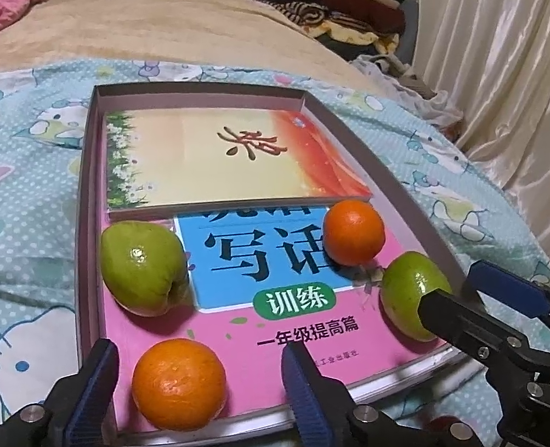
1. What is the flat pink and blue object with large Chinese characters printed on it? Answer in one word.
Book
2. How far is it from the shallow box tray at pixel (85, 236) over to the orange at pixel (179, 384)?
94 millimeters.
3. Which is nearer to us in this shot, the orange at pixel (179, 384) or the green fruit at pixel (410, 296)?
The orange.
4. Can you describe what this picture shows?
A shallow box on a patterned blue cloth holds a pink and blue book and several round fruits, with black gripper parts reaching in from the edges.
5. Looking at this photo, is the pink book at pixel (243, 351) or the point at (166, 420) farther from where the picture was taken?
The pink book at pixel (243, 351).
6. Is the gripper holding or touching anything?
The gripper does not appear to be holding anything.
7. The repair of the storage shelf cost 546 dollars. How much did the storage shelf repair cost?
546 dollars
